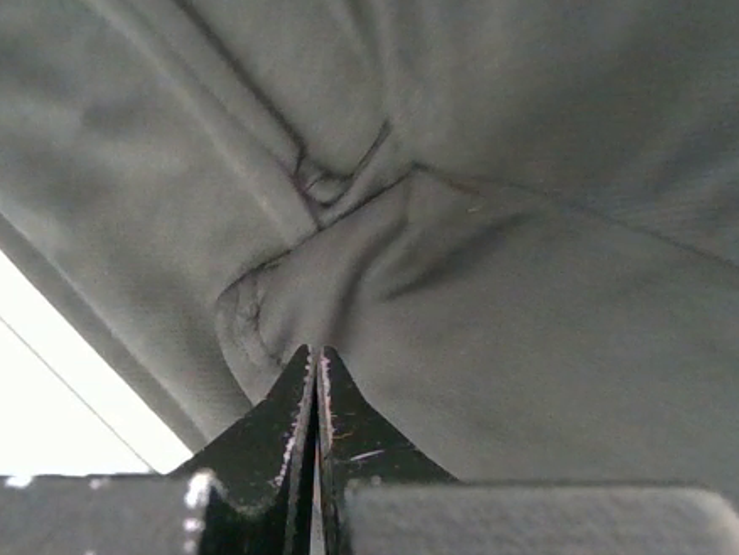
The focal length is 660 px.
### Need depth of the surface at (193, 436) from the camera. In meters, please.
about 0.217m

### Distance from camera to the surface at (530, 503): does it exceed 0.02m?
yes

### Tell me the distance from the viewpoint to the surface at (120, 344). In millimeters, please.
about 209mm

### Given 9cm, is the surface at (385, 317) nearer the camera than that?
no

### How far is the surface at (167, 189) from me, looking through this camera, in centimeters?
about 18.4cm

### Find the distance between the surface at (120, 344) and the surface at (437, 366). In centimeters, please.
about 10.1cm

